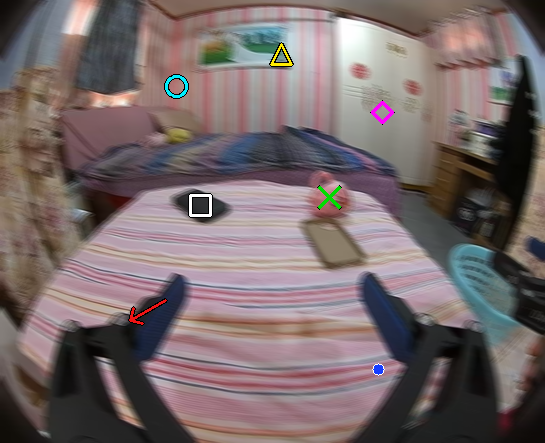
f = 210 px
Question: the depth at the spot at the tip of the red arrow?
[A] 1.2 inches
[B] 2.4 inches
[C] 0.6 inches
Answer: B

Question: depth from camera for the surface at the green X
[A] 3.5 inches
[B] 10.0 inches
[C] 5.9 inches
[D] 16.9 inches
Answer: D

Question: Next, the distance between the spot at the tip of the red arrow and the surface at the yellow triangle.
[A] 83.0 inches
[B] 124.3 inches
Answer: B

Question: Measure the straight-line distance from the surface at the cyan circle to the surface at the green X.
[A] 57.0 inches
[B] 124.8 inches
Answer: B

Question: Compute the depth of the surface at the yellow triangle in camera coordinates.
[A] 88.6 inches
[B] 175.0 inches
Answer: A

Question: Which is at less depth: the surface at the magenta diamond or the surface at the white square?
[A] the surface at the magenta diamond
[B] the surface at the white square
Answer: B

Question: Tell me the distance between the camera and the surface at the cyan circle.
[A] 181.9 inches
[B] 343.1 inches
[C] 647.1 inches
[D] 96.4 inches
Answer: D

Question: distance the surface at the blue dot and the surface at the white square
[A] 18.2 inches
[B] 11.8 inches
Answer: A

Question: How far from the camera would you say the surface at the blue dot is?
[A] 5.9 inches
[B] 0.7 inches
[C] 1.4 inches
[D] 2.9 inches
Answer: A

